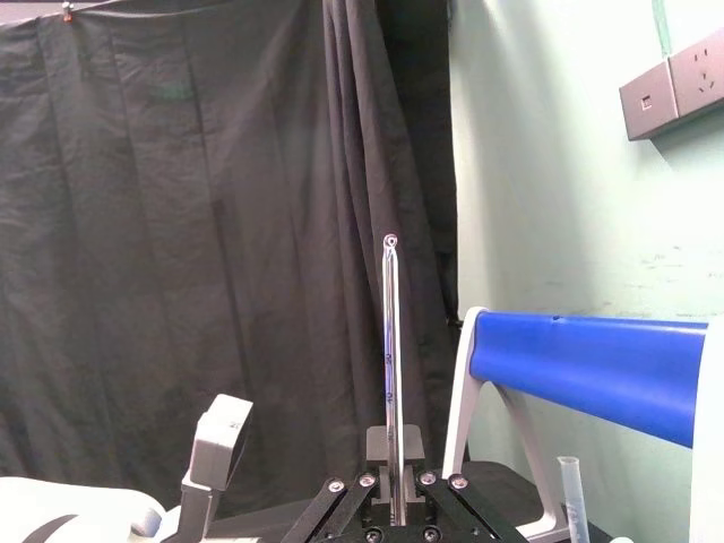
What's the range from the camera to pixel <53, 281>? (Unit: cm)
116

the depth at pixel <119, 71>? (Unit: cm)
116

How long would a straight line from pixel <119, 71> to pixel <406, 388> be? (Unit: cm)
109

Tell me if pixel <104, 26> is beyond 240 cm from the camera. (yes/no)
no

